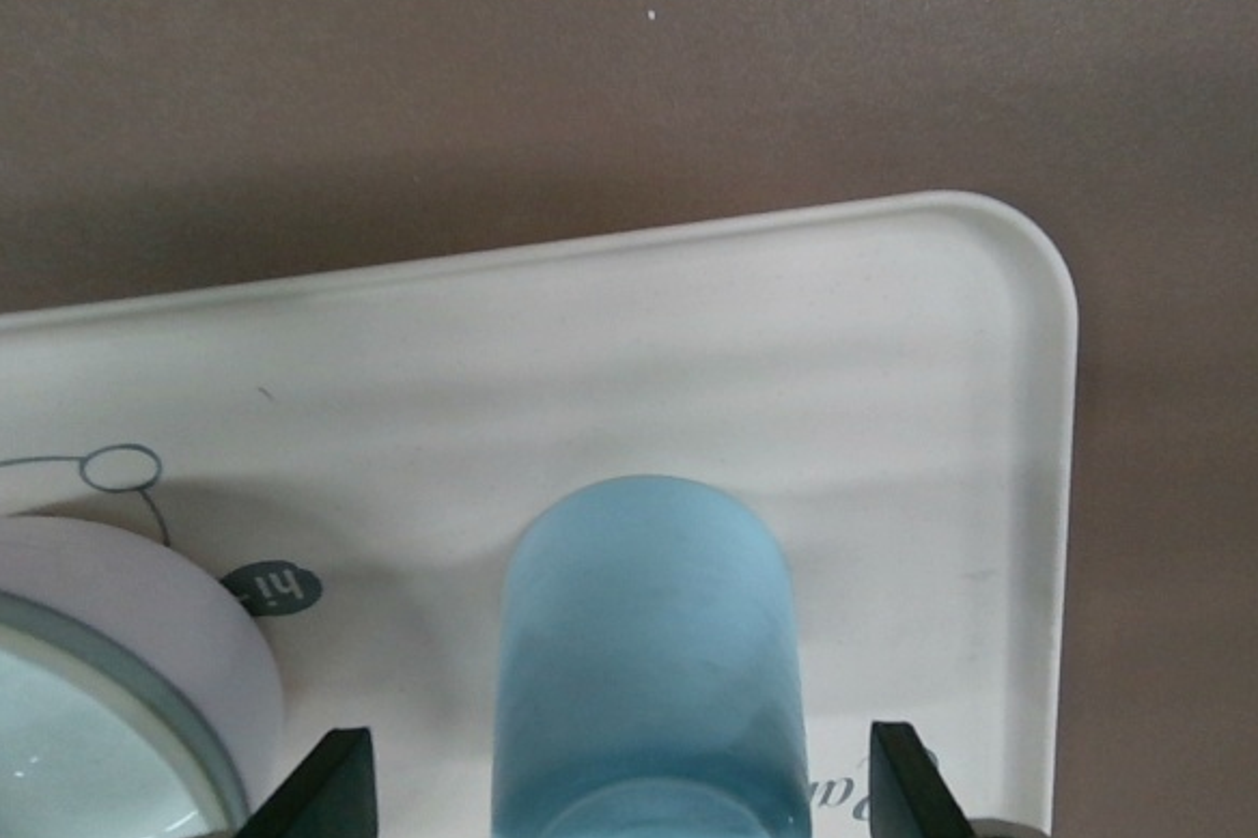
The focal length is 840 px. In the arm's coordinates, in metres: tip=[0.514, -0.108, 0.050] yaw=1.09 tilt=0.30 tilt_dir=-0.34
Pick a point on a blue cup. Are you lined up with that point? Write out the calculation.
Blue cup: at (653, 707)
Spot straight below the gripper: (626, 740)
Gap right in the picture ≈ 0.006 m
Gap up in the picture ≈ 0.026 m
Picture right, in the arm's axes = (cos(yaw), sin(yaw)) = (cos(1.09), sin(1.09)) = (0.462, 0.887)
Picture up, in the arm's axes = (-sin(yaw), cos(yaw)) = (-0.887, 0.462)
Move = gap right · picture right + gap up · picture up = 0.006 · (0.462, 0.887) + 0.026 · (-0.887, 0.462) = (-0.020, 0.017) m
Goal = tip + move = (0.514, -0.108) + (-0.020, 0.017) = (0.494, -0.091) m
Length of the move = √((-0.020)² + 0.017²) = 0.026 m
Lined up (within 0.02 m)? 0.026 ≥ 0.02, so no
